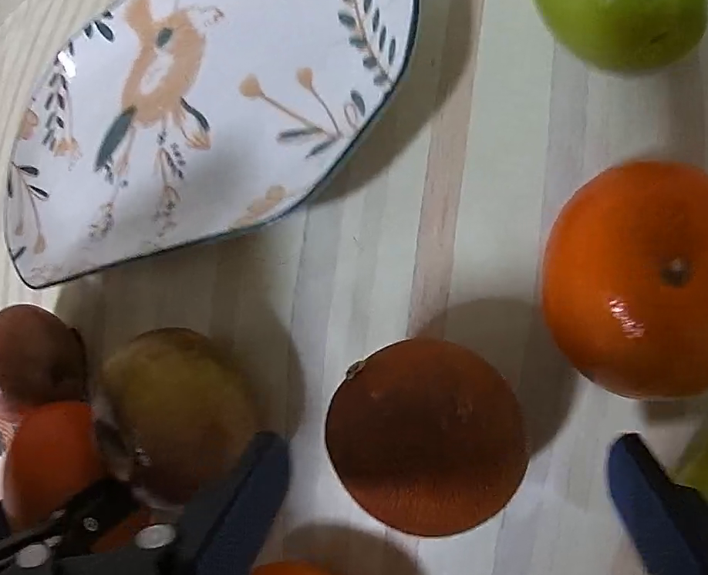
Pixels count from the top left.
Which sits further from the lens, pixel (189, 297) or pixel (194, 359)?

Pixel (189, 297).

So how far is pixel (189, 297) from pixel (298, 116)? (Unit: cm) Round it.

Approx. 9 cm.

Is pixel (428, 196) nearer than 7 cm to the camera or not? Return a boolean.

False

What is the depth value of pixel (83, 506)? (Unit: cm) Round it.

Approx. 14 cm.

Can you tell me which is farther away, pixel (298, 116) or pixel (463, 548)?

Pixel (298, 116).

